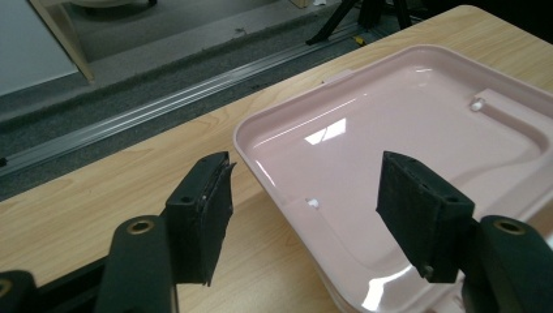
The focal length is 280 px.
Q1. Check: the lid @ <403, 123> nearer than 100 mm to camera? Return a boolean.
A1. false

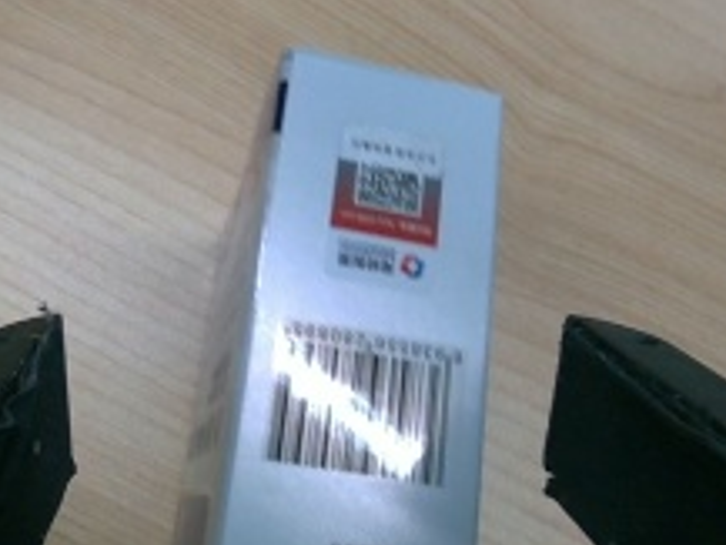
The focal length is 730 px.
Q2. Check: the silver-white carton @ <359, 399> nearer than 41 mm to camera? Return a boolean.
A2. false

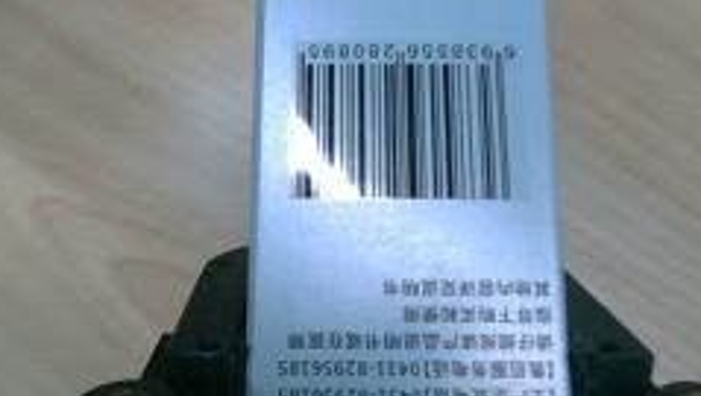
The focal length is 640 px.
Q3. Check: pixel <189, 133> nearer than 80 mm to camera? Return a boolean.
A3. false

